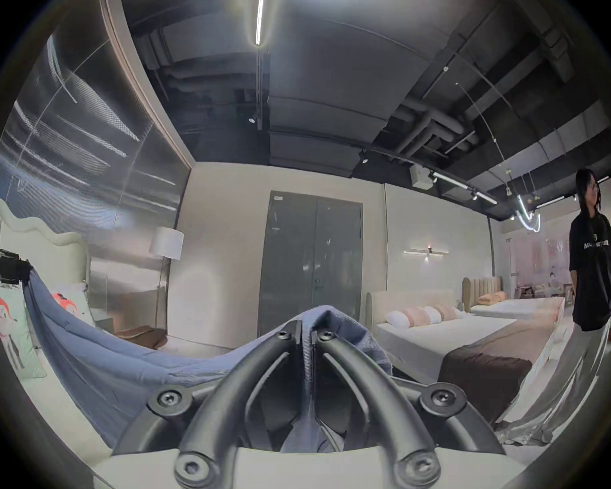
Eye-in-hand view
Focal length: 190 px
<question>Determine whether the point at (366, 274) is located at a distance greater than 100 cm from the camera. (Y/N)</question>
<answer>Y</answer>
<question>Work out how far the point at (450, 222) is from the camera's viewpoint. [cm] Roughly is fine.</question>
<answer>About 314 cm</answer>
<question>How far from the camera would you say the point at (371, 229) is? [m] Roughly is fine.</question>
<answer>About 2.84 m</answer>
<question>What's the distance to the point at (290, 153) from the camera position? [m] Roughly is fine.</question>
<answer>About 2.49 m</answer>
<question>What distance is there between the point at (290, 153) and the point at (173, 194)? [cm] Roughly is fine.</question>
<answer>About 179 cm</answer>
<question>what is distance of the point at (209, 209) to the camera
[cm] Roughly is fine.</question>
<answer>About 251 cm</answer>
